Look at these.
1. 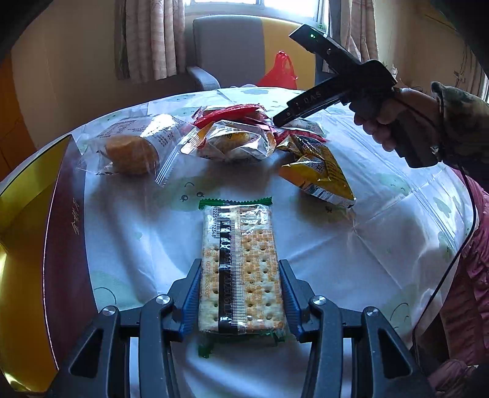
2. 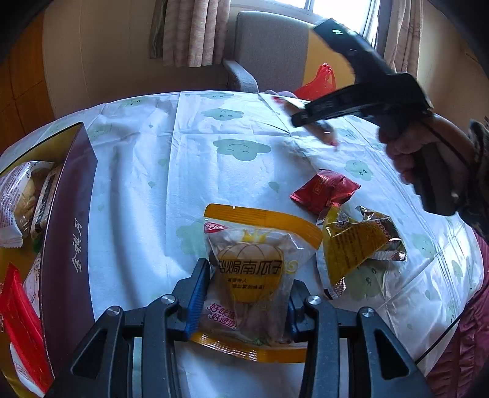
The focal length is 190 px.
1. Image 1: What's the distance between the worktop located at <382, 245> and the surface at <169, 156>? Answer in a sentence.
Measured point to point, the worktop located at <382, 245> and the surface at <169, 156> are 21.5 centimetres apart.
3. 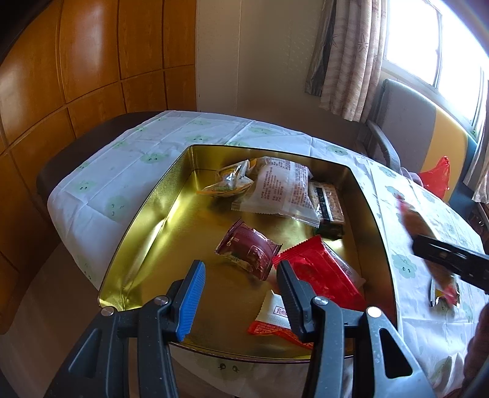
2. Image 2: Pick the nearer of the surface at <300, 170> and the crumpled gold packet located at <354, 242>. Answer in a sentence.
The nearer to the camera, of the surface at <300, 170> and the crumpled gold packet located at <354, 242>, is the crumpled gold packet located at <354, 242>.
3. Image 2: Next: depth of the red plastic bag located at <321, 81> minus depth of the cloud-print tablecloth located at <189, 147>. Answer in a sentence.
Subtracting the depth of the cloud-print tablecloth located at <189, 147> from that of the red plastic bag located at <321, 81> gives 33.8 centimetres.
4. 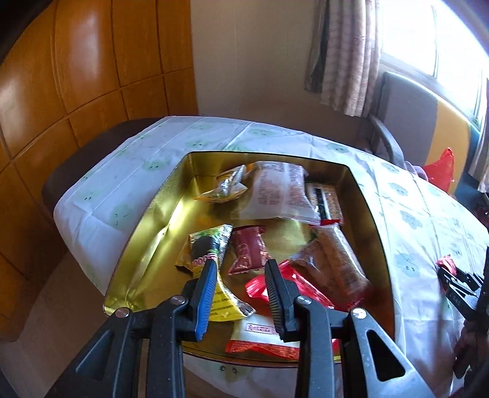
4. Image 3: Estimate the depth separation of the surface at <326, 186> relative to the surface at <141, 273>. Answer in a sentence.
Along the viewing axis, the surface at <326, 186> lies beyond the surface at <141, 273> by 9.2 centimetres.
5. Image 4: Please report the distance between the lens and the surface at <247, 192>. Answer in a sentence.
The range from the camera to the surface at <247, 192> is 23.2 centimetres.
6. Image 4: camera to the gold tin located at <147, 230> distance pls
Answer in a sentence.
The z-distance from the camera to the gold tin located at <147, 230> is 21.7 centimetres.
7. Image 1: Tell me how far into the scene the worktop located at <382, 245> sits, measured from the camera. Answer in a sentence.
The z-distance from the camera to the worktop located at <382, 245> is 13.7 centimetres.
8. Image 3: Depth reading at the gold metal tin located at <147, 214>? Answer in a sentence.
The distance from the camera to the gold metal tin located at <147, 214> is 20.8 centimetres.
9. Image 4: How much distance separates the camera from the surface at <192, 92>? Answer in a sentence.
The camera sees the surface at <192, 92> at a depth of 142.2 centimetres.
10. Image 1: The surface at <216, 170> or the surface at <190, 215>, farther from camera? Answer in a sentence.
Depth comparison of the surface at <216, 170> and the surface at <190, 215>: the farther is the surface at <216, 170>.
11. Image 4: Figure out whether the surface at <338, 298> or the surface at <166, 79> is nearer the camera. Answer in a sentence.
Comparing the surface at <166, 79> with the surface at <338, 298>, the nearer to the camera is the surface at <338, 298>.
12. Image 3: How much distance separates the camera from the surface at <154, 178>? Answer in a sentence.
The camera sees the surface at <154, 178> at a depth of 31.8 centimetres.
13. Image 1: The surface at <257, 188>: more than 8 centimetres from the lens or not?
Yep.
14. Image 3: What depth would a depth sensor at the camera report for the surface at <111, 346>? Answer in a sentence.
In camera coordinates, the surface at <111, 346> has a depth of 4.4 centimetres.
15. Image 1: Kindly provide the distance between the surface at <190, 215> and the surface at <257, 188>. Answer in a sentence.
A string stretched from the surface at <190, 215> to the surface at <257, 188> would measure 6.8 centimetres.
